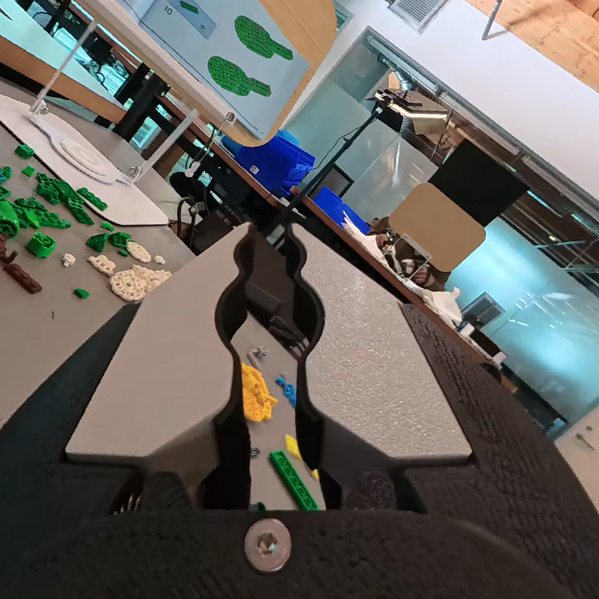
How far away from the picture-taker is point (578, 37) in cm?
331.0

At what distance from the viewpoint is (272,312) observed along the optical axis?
20.50 inches

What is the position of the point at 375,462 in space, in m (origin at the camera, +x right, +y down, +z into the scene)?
(0.012, 0.025, 0.068)

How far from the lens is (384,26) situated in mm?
3656

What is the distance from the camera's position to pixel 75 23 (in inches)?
73.70

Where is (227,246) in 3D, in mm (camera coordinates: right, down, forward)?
(-22, -16, 116)

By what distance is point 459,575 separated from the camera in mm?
52

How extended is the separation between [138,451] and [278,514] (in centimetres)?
2.5

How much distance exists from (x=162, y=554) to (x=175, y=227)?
0.584 m

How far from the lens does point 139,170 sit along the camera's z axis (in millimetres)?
526

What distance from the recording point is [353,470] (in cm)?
7.2

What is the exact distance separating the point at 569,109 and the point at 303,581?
4383 mm

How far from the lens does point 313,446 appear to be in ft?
0.251

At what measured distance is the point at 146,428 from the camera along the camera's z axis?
6.9cm

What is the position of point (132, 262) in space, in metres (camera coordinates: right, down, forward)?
(-0.164, -0.037, 0.383)
